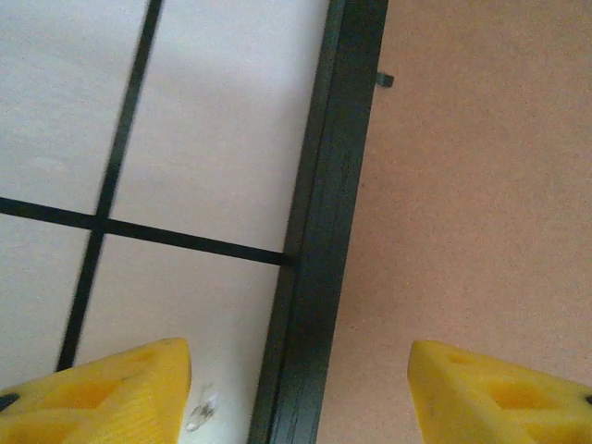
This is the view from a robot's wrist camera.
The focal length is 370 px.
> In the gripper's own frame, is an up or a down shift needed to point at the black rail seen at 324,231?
Up
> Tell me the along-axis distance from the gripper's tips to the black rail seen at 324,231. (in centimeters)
About 2.7 centimetres
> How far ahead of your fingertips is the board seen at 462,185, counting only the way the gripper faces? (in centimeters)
About 6.9 centimetres
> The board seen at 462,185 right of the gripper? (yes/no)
Yes
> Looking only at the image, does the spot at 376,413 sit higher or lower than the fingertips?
Lower
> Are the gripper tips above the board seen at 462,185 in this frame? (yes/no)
No
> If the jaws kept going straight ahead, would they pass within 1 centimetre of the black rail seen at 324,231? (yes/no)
No
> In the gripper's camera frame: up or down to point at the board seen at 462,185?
Up
